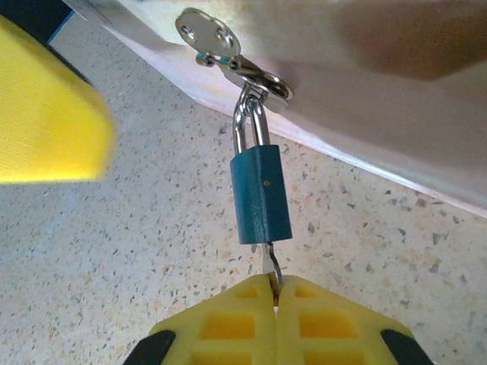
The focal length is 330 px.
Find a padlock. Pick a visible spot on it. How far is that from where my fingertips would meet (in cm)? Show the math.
Where the fingertips would meet: at (276, 294), depth ~ 9.3 cm
Padlock: at (256, 166), depth ~ 8.3 cm
Forward = object depth - fingertip depth = 8.3 - 9.3 = -1.0 cm
Right of the fingertips ~ -0.5 cm
Down from the fingertips ~ -3.6 cm
Straight-line distance = sqrt(forward**2 + right**2 + down**2) = sqrt((-1.0)**2 + (-0.5)**2 + (-3.6)**2) = 3.8 cm
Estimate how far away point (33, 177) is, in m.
0.086
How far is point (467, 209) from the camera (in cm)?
10.1
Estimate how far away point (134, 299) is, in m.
0.163
